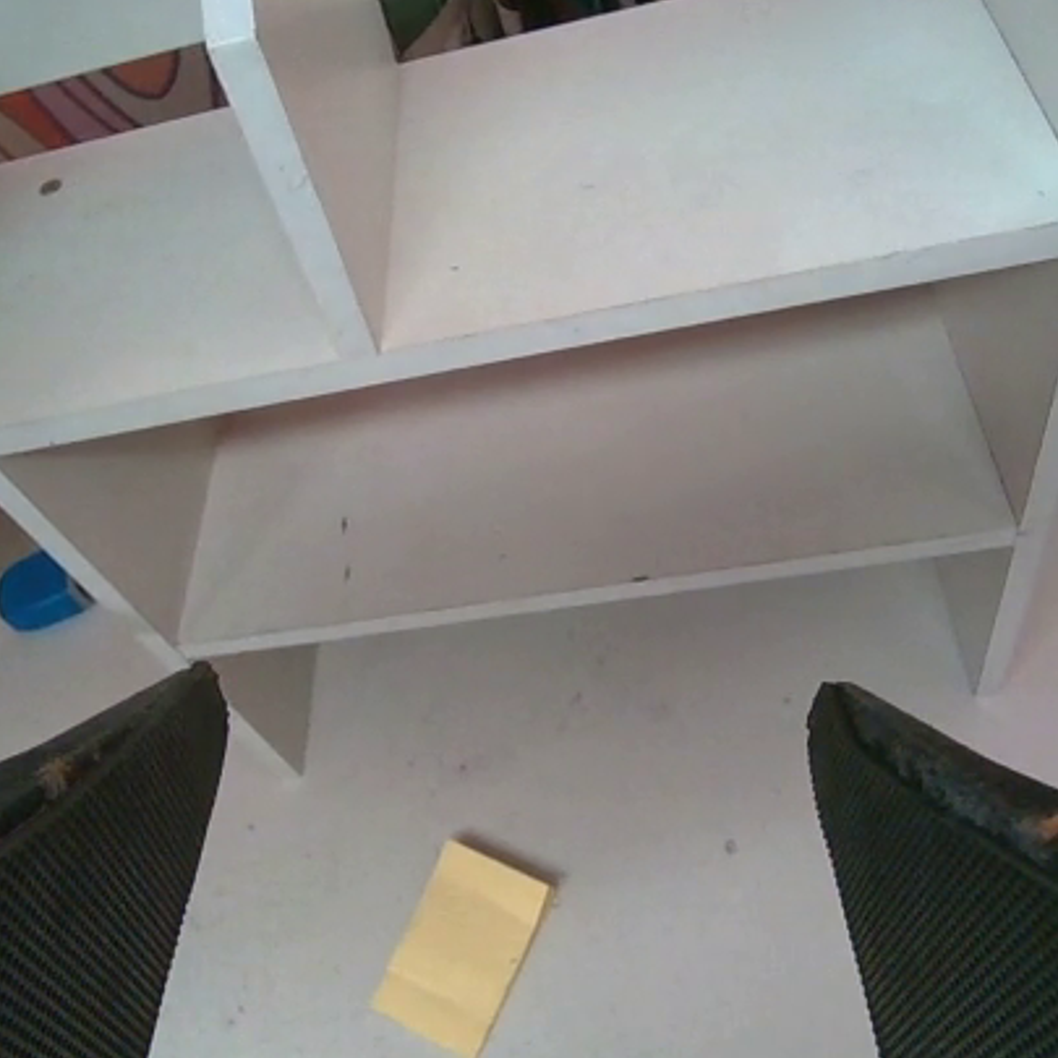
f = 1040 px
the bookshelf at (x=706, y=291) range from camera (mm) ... 262
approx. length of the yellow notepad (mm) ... 72
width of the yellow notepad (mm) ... 50
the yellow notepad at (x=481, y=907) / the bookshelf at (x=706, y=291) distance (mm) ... 280
